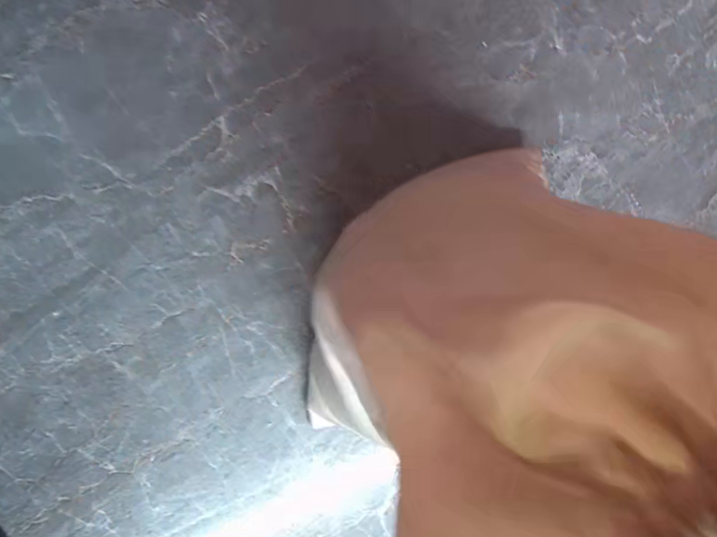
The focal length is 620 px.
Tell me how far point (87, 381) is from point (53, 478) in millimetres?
49

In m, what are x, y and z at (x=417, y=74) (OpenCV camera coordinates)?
(0.036, -0.098, 0.354)

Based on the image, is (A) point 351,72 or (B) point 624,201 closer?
(A) point 351,72

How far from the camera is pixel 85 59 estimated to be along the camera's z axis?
323 millimetres

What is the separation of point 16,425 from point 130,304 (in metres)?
0.074

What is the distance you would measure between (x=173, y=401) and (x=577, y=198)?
0.846 feet

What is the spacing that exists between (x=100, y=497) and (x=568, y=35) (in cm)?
35.1

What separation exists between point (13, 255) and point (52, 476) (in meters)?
0.102

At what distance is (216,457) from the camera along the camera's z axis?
13.81 inches

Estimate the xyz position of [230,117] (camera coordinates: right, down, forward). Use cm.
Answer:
(-5.8, -6.7, 33.7)

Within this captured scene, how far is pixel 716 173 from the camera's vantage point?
1.319 ft

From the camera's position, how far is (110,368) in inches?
13.24

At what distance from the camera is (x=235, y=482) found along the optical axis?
1.162ft

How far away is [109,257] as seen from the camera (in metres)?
0.332

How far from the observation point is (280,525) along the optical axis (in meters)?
0.362

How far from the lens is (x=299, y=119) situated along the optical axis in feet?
1.127

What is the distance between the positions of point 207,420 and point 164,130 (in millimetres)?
138

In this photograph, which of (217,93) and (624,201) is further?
(624,201)

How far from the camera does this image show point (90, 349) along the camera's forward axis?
13.14 inches

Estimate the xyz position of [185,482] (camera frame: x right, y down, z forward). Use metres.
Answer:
(-0.088, 0.109, 0.349)
